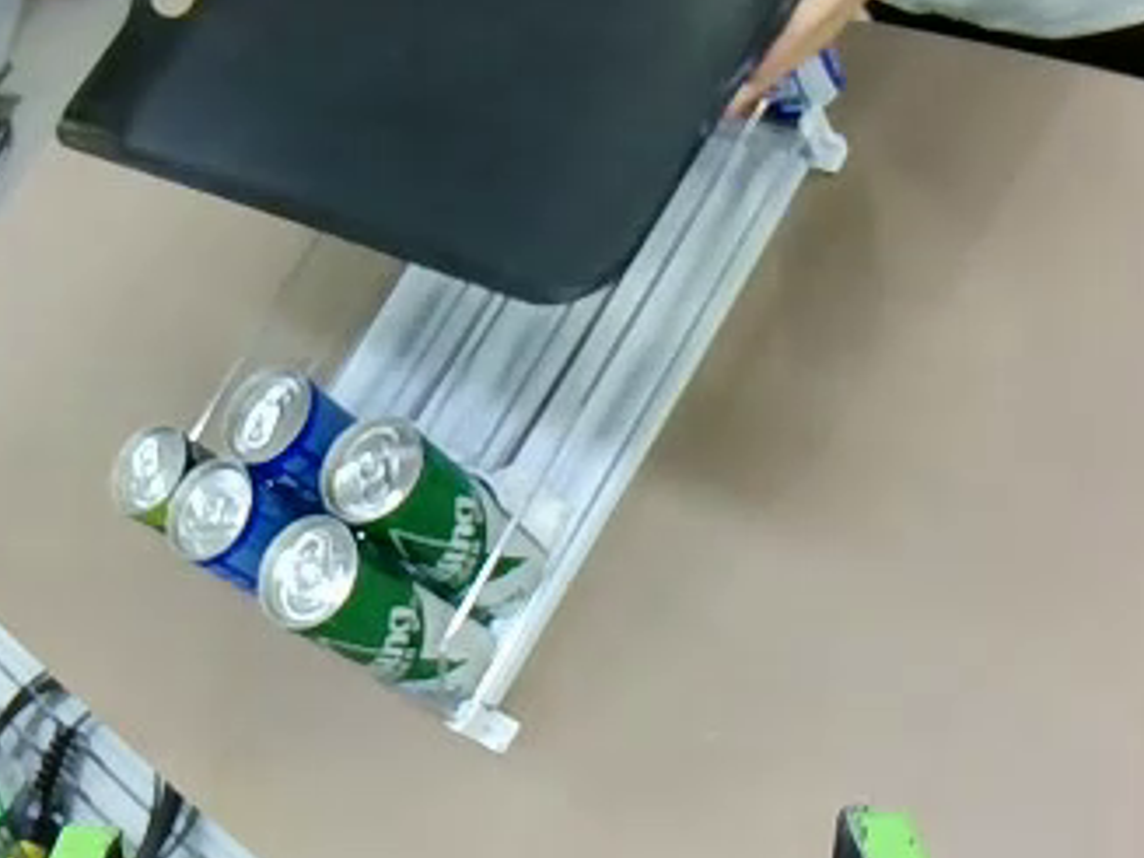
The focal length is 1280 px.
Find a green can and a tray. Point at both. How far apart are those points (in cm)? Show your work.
Green can: at (327, 586), depth ≈ 54.0 cm
Tray: at (491, 1), depth ≈ 59.0 cm
Gap across the image ≈ 28.2 cm
Depth gap = 59.0 - 54.0 = 5.0 cm
Straight-line distance = sqrt(gap across the image^2 + depth gap^2) = sqrt(28.2^2 + 5.0^2) = 28.6 cm
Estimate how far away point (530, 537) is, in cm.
65.6
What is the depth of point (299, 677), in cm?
70.7
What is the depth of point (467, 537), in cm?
58.2
